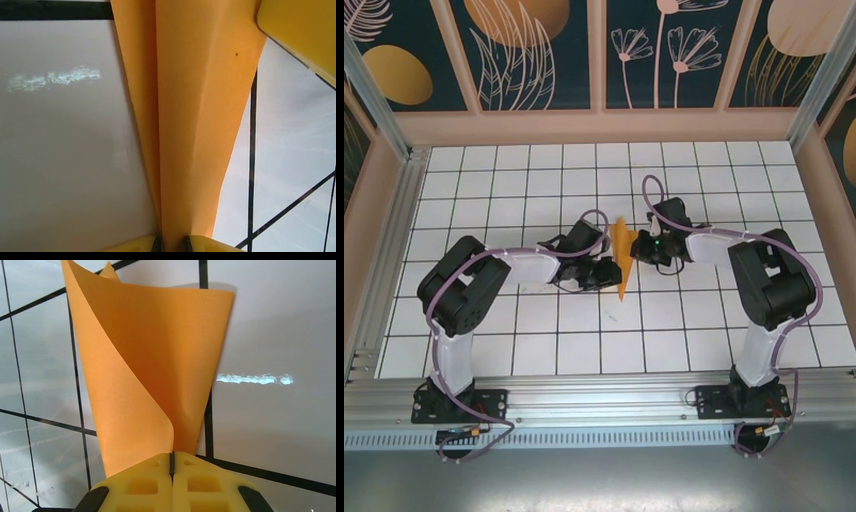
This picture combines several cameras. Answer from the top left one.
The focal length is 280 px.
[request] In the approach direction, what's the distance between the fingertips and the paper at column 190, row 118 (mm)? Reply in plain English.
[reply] Along the gripper's pointing direction, the paper at column 190, row 118 lies ahead of the fingertips by 8 millimetres.
